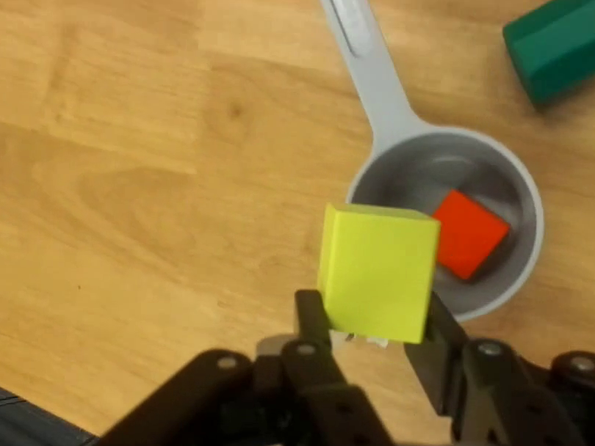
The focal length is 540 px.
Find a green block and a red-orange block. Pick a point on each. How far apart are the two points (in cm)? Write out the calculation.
Green block: pixel (566, 37), depth ≈ 22.6 cm
Red-orange block: pixel (474, 229), depth ≈ 25.8 cm
Offset in the image plane ≈ 8.3 cm
Depth offset = 25.8 - 22.6 = 3.2 cm
Distance = √(offset in the image plane² + depth offset²) = √(8.3² + 3.2²) = 8.9 cm
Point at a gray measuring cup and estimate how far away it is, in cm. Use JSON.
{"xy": [429, 160], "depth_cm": 28.2}
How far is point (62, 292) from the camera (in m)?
0.417
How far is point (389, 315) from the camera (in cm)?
15.2
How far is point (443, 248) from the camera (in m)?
0.266
